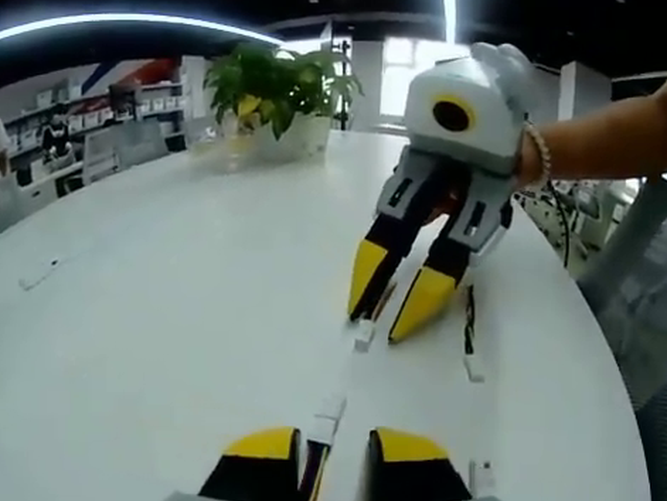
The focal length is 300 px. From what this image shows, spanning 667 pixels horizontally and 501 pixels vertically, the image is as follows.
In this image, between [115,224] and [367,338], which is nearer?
[367,338]

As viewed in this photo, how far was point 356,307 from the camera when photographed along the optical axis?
0.182 metres

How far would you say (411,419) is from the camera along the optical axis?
12.4 centimetres

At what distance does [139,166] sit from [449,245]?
1.139 meters

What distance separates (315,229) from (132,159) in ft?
8.273

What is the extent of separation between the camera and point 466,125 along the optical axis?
153 mm

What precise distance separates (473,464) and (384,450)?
0.174 ft

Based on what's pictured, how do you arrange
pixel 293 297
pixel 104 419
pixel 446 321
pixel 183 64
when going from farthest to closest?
pixel 183 64, pixel 293 297, pixel 446 321, pixel 104 419

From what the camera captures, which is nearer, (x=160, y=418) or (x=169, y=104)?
(x=160, y=418)

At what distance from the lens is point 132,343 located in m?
0.160

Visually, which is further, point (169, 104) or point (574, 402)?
point (169, 104)

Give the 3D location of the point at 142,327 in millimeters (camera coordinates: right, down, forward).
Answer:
(-135, 49, 174)

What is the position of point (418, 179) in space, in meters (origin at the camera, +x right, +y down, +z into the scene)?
(0.058, -0.051, 0.197)

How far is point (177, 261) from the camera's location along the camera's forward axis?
260mm

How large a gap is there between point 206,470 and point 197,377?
57 mm

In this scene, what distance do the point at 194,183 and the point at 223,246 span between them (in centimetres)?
34.6

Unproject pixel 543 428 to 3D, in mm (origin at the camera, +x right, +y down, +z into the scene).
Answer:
(114, 91, 109)

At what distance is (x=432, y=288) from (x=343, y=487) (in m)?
0.116

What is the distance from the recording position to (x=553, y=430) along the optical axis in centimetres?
10.6

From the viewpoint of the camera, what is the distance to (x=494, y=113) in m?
0.138

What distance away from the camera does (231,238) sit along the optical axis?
0.303 metres

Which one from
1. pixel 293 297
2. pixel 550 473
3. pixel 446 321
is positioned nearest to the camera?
pixel 550 473

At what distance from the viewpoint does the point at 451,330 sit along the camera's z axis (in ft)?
0.603
